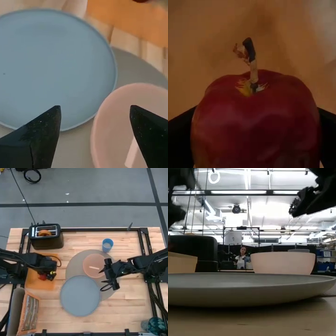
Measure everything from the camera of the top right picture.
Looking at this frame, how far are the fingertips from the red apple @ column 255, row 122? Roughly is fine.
Distance is 5 cm.
